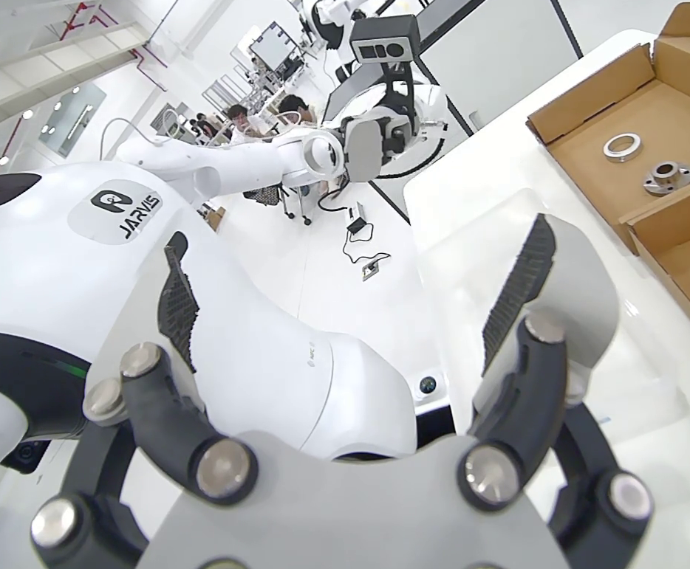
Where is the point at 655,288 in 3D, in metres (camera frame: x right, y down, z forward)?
(0.350, 0.010, 0.375)

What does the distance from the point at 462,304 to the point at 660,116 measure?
1.397ft

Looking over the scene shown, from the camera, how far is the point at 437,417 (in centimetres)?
62.1

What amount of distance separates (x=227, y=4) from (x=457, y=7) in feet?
17.69

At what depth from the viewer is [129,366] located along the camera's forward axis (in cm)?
8.0

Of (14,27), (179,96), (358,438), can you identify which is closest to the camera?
(358,438)

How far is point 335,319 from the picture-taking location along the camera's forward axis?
2262mm

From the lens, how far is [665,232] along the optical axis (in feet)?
1.19

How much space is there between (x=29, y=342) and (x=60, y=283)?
0.160 ft

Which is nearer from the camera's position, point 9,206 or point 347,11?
point 9,206

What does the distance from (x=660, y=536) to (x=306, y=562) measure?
1.299 ft

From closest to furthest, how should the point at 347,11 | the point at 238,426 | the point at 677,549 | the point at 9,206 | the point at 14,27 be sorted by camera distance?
the point at 677,549
the point at 9,206
the point at 238,426
the point at 347,11
the point at 14,27

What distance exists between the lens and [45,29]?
4.24 m

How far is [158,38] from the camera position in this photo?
16.400 feet

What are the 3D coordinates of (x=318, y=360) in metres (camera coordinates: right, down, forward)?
(-0.043, 0.106, 0.517)

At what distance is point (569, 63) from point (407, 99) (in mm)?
871

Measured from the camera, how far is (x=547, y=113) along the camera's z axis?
0.57m

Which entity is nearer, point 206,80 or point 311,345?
point 311,345

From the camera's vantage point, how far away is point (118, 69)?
507.1 cm

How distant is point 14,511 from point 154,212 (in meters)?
4.32

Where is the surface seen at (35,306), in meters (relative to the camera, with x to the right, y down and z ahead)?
(-0.245, 0.018, 0.286)

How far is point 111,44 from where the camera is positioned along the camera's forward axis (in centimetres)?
469.2

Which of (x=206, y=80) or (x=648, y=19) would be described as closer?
(x=648, y=19)
